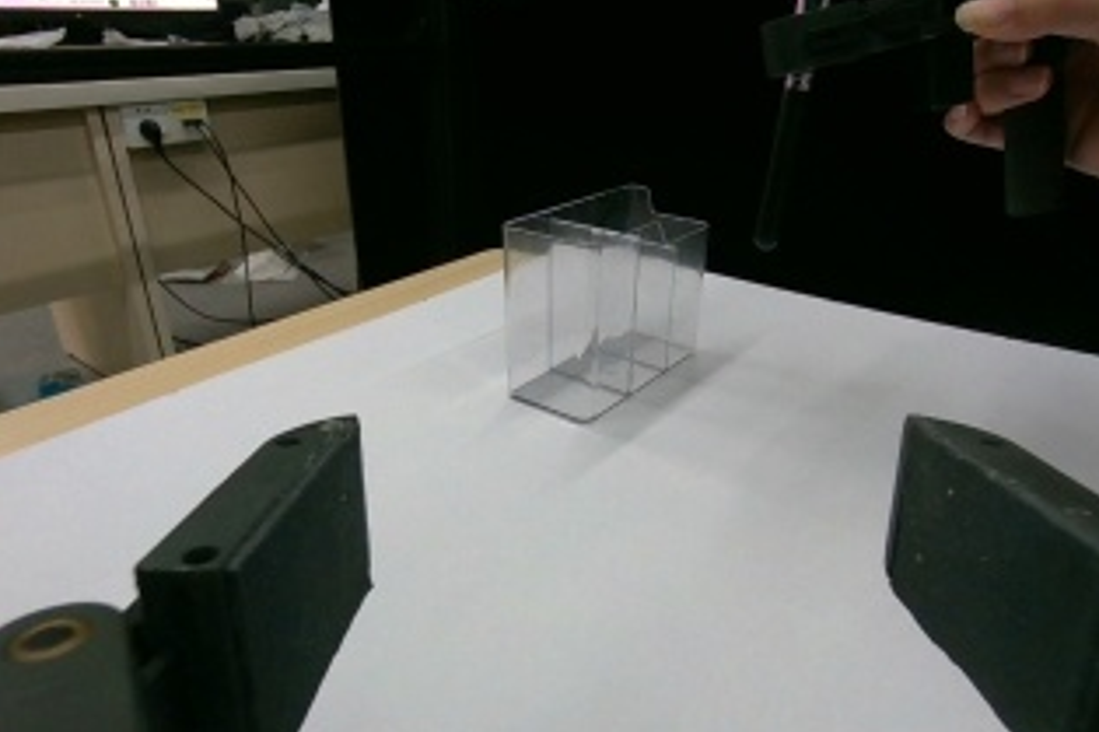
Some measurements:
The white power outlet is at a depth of 150.8 centimeters.
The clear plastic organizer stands 9.9 centimeters high.
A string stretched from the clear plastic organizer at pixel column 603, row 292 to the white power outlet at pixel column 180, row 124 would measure 146.6 centimeters.
